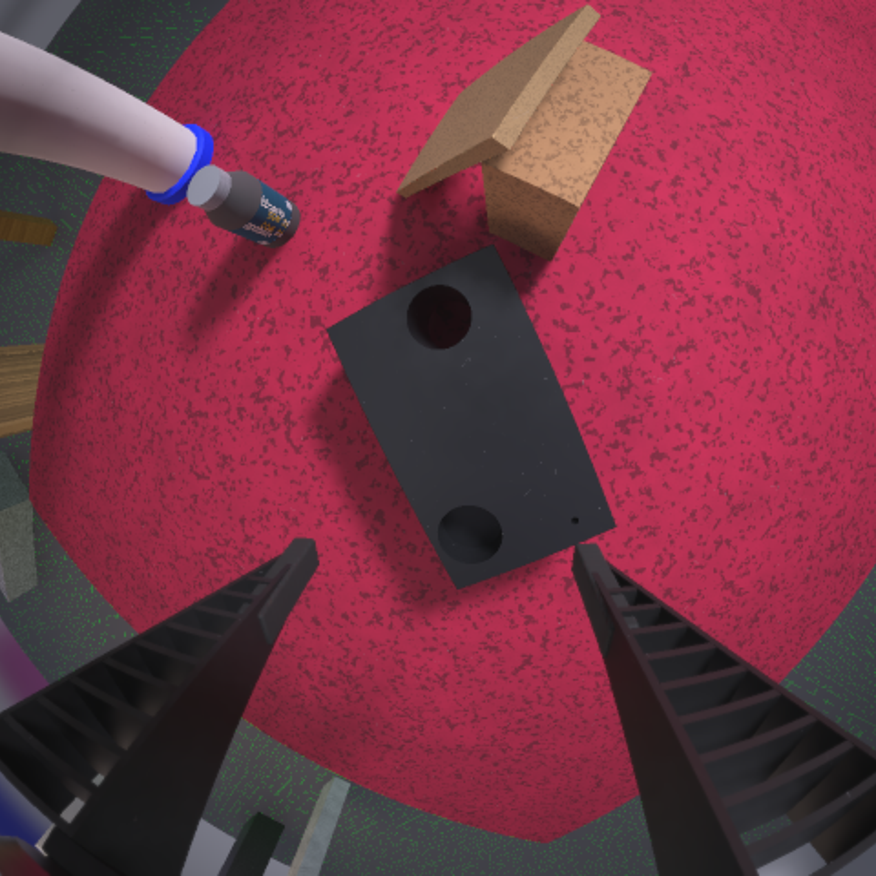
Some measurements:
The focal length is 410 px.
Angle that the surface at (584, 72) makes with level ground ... 0°
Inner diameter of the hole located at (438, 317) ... 3.9 cm
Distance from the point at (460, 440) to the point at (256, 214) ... 22.0 cm
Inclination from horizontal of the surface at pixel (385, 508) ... 0°
